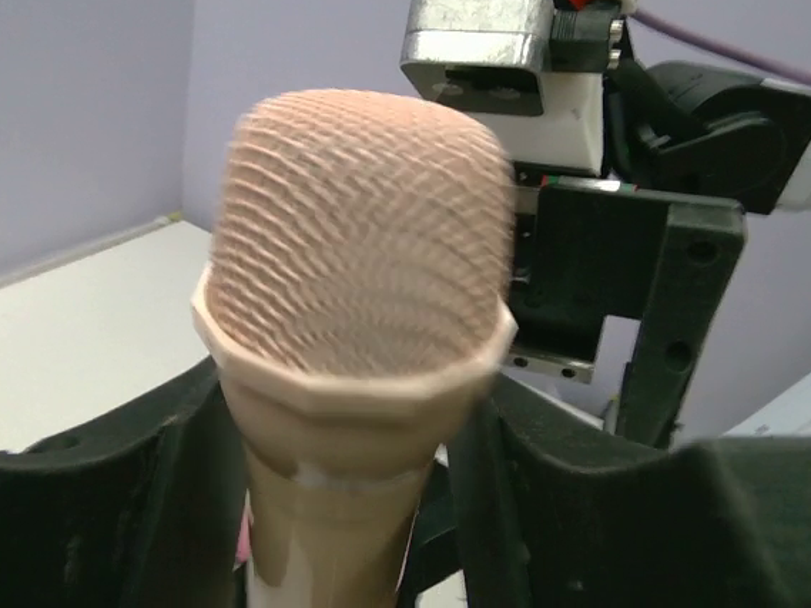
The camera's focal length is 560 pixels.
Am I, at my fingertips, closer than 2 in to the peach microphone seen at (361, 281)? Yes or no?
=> No
